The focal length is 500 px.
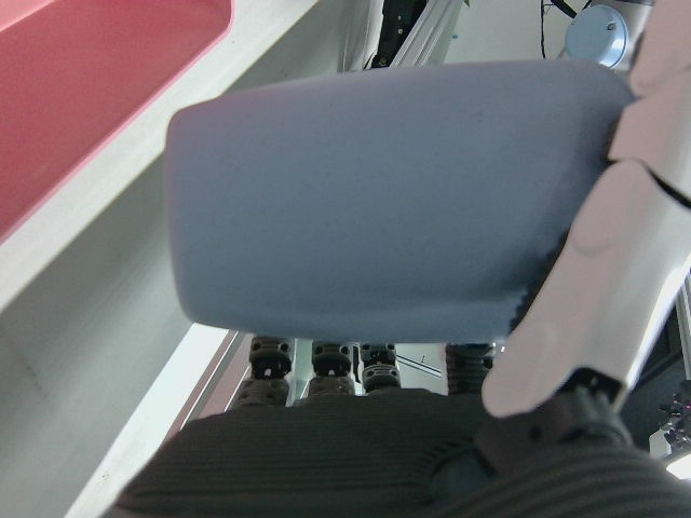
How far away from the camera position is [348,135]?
4.05 inches

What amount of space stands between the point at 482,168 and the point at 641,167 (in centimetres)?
2.8

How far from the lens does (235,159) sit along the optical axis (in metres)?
0.108

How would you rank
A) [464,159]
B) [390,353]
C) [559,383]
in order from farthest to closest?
1. [390,353]
2. [464,159]
3. [559,383]

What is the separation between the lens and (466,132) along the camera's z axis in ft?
0.321

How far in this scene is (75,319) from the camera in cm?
48.0

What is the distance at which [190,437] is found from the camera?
101 millimetres

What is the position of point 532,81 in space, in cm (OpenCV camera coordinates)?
(3.7, -3.6, 9.9)

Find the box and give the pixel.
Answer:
(97, 86)

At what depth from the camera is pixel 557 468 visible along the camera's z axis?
0.073 metres

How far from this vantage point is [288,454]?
0.093 metres

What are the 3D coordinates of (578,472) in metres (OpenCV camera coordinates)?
(0.033, 0.030, 0.072)

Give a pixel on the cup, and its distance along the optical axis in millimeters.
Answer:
(398,194), 101 millimeters

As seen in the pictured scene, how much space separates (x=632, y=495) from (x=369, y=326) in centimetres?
6.4

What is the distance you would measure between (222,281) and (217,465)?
0.134 feet

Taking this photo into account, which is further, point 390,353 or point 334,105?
point 390,353

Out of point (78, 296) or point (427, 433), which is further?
point (78, 296)

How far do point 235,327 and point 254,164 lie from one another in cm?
4.5

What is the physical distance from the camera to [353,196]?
0.339 feet
